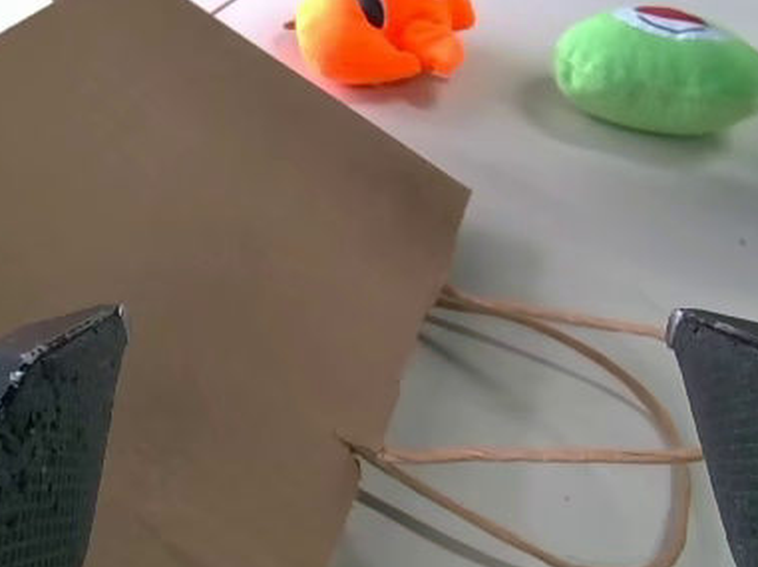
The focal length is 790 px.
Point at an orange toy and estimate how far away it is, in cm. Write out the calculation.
Pixel: (384, 20)
Edges: (296, 27), (470, 5)
Apparent span = √((470 − 296)² + (27 − 5)²) = 175 px
Actual span ≈ 8.8 cm
Distance = focal length × actual span / apparent span = 790 × 8.8 / 175 = 39.7 cm
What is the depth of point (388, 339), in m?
0.24
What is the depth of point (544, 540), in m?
0.21
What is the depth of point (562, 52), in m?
0.38
